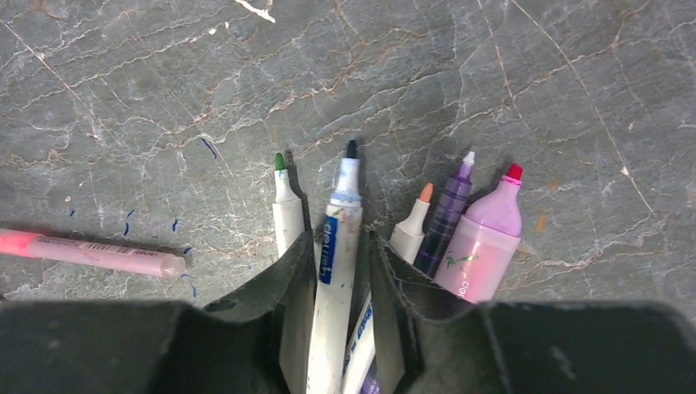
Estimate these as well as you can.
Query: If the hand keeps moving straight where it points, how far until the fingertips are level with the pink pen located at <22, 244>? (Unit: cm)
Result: 1.2 centimeters
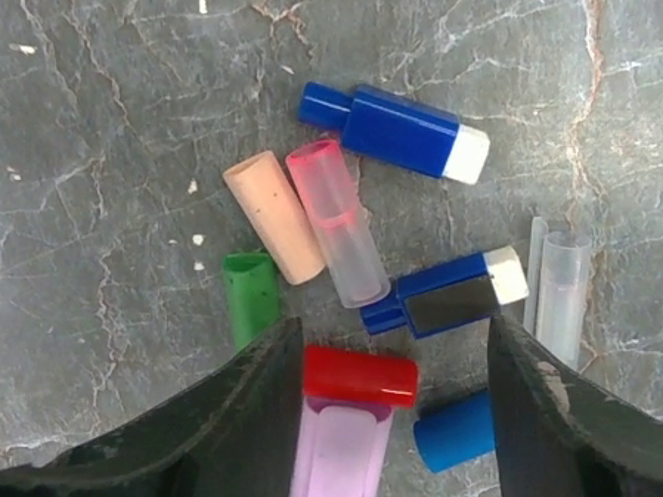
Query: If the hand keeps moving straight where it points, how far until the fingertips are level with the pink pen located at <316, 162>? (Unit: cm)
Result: 2.4 centimeters
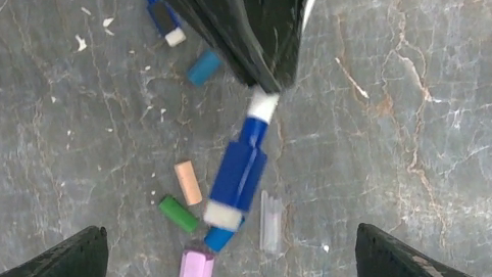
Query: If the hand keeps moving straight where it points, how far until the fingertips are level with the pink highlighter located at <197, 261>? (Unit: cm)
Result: 7.6 centimeters
